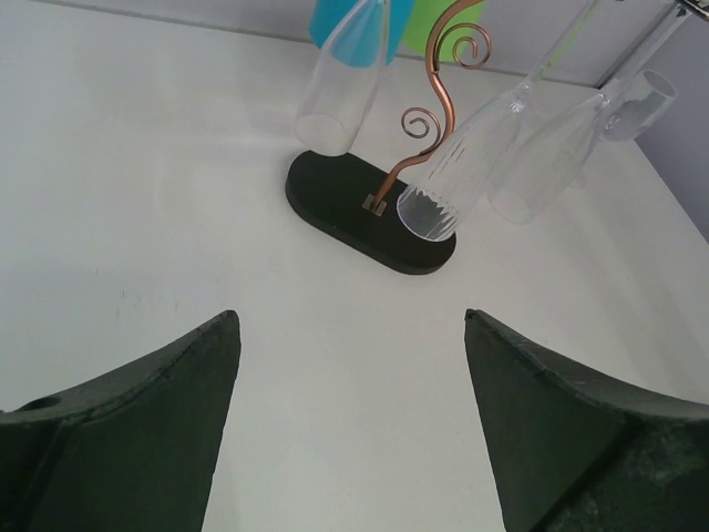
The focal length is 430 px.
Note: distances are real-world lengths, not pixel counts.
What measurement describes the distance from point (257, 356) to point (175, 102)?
0.34 metres

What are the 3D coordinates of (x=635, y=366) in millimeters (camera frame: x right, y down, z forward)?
(350, 125, 538)

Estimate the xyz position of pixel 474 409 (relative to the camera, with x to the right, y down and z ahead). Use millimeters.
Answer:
(119, 146, 439)

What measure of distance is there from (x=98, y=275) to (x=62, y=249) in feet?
0.14

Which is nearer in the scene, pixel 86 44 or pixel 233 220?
pixel 233 220

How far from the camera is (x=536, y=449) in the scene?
91 mm

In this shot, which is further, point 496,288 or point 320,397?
point 496,288

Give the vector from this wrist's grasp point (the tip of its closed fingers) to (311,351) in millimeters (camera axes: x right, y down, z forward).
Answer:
(-42, 63, 267)

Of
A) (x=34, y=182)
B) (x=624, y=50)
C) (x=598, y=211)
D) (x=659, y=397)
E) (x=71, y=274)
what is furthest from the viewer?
(x=624, y=50)

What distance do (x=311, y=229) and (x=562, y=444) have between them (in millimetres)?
427

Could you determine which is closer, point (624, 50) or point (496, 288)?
point (496, 288)

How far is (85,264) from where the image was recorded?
39.1cm

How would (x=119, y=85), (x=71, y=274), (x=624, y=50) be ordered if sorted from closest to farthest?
(x=71, y=274), (x=119, y=85), (x=624, y=50)

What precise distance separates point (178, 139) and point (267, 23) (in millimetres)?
294

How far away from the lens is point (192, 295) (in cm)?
40.8

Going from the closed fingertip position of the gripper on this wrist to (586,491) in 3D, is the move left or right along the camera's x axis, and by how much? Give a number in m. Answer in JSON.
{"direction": "right", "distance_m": 0.041}

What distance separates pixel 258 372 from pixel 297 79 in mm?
434

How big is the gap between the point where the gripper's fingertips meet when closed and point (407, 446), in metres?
0.29

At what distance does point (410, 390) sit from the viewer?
427mm

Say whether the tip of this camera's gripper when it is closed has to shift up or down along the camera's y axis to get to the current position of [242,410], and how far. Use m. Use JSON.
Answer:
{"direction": "down", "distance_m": 0.105}

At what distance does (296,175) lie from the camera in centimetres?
50.2

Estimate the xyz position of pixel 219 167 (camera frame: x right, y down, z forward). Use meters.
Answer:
(-0.159, -0.114, 0.495)

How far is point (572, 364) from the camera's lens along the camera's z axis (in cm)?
9.6

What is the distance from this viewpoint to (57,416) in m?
0.06

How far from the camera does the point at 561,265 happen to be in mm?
592

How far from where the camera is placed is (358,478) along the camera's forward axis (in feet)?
1.22

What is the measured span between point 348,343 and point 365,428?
8.3 centimetres
